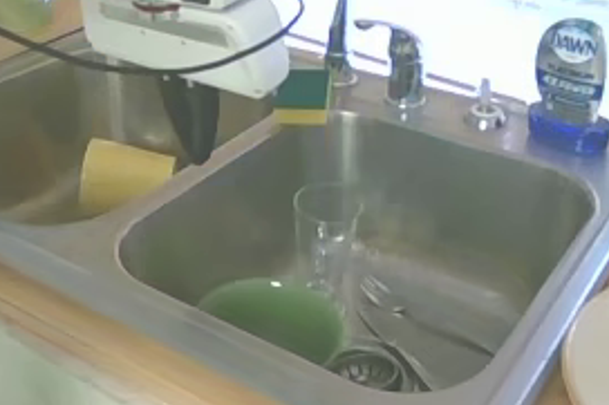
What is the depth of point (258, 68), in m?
0.657
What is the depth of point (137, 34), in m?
0.727
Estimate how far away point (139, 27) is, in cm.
72.1
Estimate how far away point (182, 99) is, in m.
0.744
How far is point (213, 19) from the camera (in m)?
0.646
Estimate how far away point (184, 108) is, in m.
0.748
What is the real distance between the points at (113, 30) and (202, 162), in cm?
13.8
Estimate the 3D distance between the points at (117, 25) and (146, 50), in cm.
3.5
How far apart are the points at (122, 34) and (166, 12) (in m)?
0.079
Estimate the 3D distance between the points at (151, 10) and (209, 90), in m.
0.094
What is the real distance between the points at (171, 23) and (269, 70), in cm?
9.3
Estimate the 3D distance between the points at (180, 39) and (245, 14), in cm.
7.5
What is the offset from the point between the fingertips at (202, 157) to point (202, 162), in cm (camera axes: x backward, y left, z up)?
1.3, -0.2, -0.3
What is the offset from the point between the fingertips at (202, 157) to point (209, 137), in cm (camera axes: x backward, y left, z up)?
1.9, -0.8, 1.9
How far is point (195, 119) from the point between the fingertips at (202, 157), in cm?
5.4
